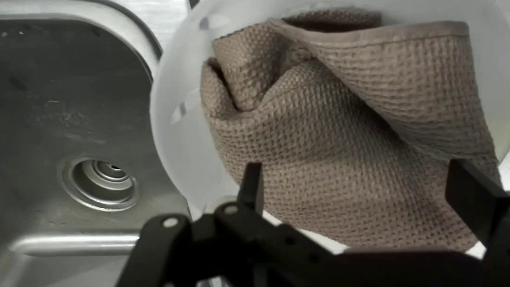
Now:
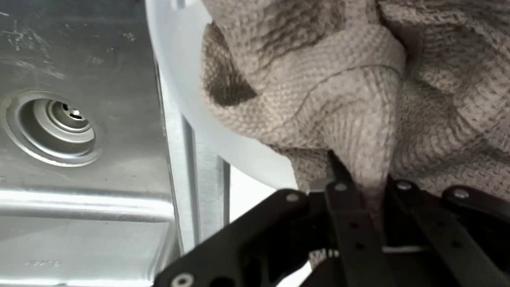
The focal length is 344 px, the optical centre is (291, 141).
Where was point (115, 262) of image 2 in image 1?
out of view
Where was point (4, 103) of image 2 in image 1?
[60, 166]
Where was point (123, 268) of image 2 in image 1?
out of view
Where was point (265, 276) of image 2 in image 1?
on the gripper
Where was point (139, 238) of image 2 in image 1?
hidden
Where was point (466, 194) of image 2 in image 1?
on the gripper
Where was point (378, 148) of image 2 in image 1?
moved
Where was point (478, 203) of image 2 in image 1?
on the gripper
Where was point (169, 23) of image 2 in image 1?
[169, 136]
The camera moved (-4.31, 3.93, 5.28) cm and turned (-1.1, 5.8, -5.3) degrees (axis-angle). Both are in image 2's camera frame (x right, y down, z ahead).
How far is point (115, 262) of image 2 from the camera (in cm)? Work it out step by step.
In image 1: out of view, so can't triangulate
Depth ≈ 48.0 cm
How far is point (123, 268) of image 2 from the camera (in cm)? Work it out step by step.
In image 1: out of view, so can't triangulate
Depth ≈ 47.7 cm
